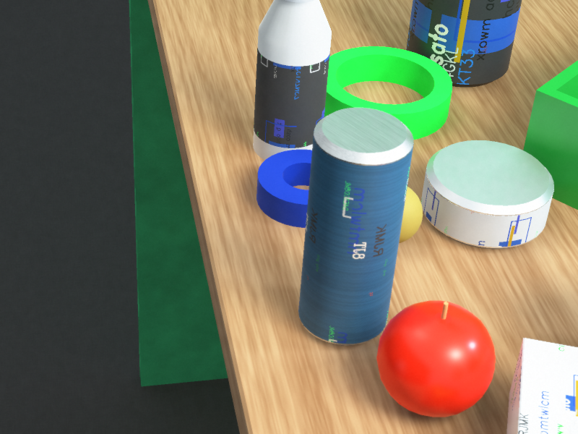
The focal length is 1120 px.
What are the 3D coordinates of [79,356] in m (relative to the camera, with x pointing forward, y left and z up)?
(1.522, 0.284, -0.189)

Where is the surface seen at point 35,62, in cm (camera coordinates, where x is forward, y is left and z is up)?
(215.3, 48.8, 29.6)

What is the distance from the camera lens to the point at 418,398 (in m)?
0.583

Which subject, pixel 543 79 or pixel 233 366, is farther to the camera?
pixel 543 79

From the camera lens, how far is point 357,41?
0.956 meters

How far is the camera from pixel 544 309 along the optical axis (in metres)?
0.689

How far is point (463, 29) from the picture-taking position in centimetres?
86.6

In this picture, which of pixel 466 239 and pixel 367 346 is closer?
pixel 367 346

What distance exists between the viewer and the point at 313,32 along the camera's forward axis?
74.3cm

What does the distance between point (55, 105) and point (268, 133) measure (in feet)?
4.322

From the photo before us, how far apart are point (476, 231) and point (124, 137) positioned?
1314 millimetres

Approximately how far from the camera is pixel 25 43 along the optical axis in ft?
7.251

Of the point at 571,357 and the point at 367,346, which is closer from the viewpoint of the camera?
the point at 571,357

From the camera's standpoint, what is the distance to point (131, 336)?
5.115ft

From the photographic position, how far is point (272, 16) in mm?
746

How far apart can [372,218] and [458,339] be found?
0.254ft

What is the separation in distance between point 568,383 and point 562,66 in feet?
1.418
